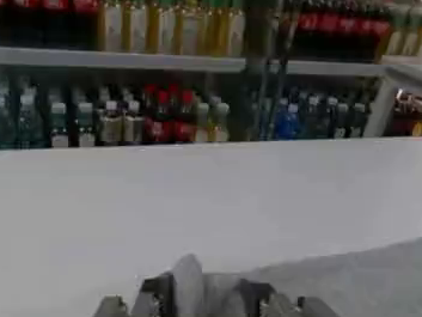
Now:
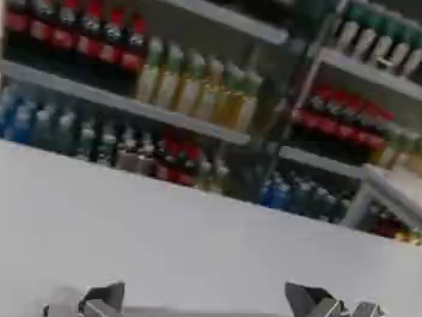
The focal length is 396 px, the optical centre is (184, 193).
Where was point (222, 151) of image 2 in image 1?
[213, 86]
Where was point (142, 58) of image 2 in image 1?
out of view
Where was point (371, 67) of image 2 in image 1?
out of view
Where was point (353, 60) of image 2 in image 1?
out of view
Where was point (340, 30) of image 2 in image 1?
out of view
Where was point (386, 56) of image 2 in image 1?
out of view
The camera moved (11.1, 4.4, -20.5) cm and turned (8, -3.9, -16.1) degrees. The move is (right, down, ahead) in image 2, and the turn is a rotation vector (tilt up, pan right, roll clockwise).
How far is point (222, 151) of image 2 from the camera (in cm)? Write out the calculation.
In image 1: (213, 86)
Lens distortion: small
With the camera's turn undone = (213, 86) rotated by (-8, 3.9, 16.1) degrees = (259, 158)
Disparity in x = 259 - 222 = 37 px
Pixels from centre = 259 - 184 = 75 px
Depth = (focal length * move right - pixels from centre * move ahead) / disparity = (396 * 11.1 - 75 * (-20.5)) / 37 = (4395.6 - (-1537.5)) / 37 = 5933.1 / 37 = 160.4 cm
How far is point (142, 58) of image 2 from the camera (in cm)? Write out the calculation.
In image 1: out of view, so can't triangulate
Depth ~ 126.1 cm
